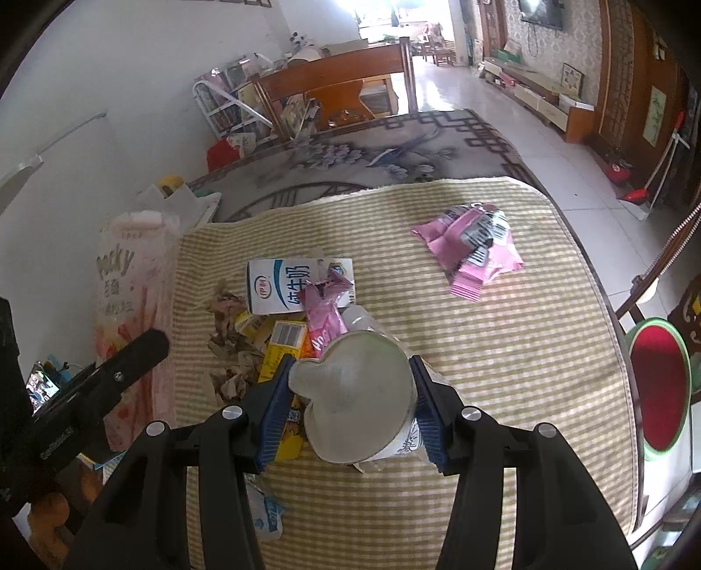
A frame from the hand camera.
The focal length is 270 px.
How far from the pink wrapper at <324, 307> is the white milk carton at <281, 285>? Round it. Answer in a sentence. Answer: Taking depth into account, the white milk carton at <281, 285> and the pink wrapper at <324, 307> are 5 centimeters apart.
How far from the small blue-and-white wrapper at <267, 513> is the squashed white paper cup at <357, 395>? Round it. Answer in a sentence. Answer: Taking depth into account, the squashed white paper cup at <357, 395> and the small blue-and-white wrapper at <267, 513> are 21 centimeters apart.
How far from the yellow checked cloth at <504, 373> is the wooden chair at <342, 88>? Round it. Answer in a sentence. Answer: Taking depth into account, the wooden chair at <342, 88> and the yellow checked cloth at <504, 373> are 70 centimeters apart.
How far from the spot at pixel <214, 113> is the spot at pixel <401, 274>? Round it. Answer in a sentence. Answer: Taking depth into account, the spot at pixel <401, 274> and the spot at pixel <214, 113> are 105 centimeters apart.
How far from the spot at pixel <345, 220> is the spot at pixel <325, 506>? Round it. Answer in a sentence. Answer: Taking depth into account, the spot at pixel <325, 506> and the spot at pixel <345, 220> are 36 centimeters apart.
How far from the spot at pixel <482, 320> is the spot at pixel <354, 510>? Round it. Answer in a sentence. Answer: Taking depth into account, the spot at pixel <354, 510> and the spot at pixel <482, 320> are 23 centimeters apart.
